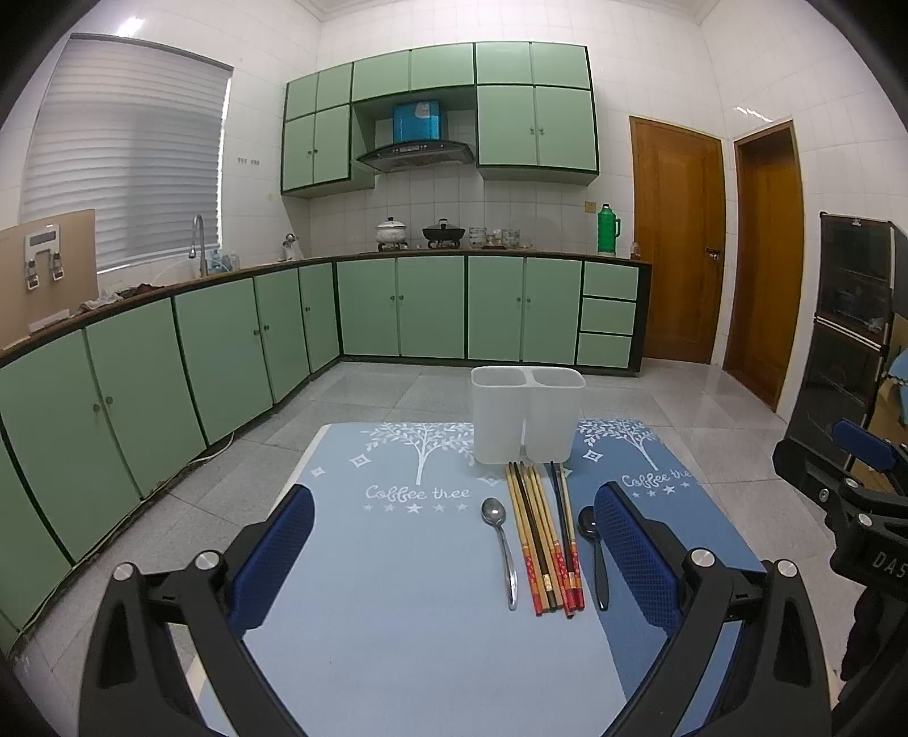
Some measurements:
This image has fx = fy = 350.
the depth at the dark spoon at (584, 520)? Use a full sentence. In this image, the depth of the dark spoon at (584, 520) is roughly 35.4 cm.
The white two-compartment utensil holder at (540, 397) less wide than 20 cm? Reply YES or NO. YES
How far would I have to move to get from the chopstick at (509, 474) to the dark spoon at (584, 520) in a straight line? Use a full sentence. The distance from the chopstick at (509, 474) to the dark spoon at (584, 520) is 12.8 cm.
